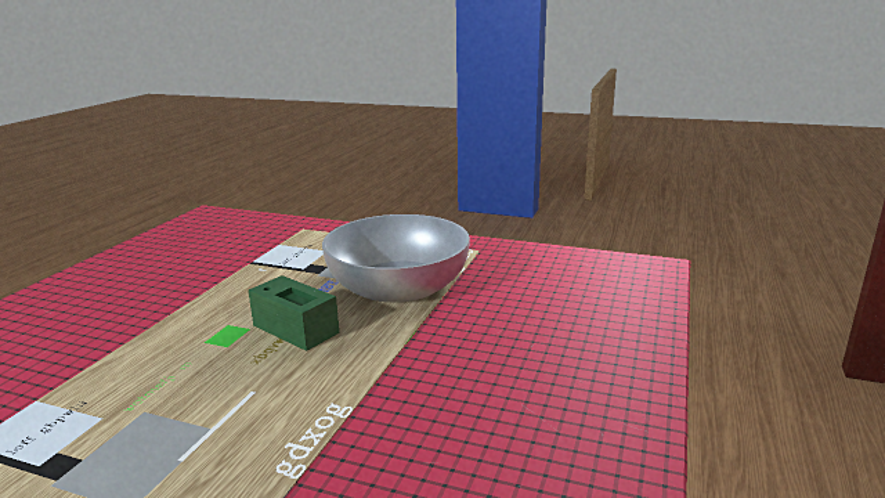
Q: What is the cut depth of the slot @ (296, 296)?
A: 0.6 centimetres
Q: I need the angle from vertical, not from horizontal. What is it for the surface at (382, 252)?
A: 45°
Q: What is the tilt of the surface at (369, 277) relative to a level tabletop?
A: 83°
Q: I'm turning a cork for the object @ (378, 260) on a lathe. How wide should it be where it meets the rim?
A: 14.1 centimetres
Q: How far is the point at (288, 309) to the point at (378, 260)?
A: 17.8 centimetres
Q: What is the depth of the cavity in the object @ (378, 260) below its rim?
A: 4.5 centimetres
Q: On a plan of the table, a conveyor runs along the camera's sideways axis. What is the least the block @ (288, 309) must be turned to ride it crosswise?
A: 51°
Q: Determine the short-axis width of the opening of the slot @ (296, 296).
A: 1.9 centimetres
